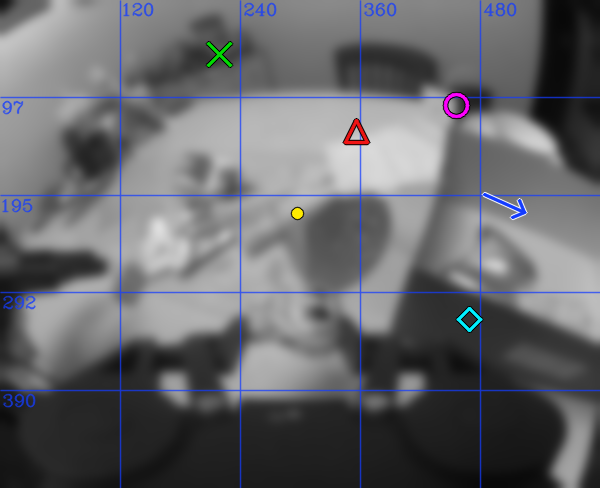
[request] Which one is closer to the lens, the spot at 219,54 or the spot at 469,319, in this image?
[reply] Pretty sure it's the spot at 469,319.
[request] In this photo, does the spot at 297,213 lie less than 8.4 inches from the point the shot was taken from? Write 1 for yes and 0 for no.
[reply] 0
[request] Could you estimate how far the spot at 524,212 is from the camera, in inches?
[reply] 10.3 inches or so.
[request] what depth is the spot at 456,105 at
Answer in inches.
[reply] Somewhere near 15.2 inches.
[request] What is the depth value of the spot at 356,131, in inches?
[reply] Roughly 18.3 inches from the viewpoint.
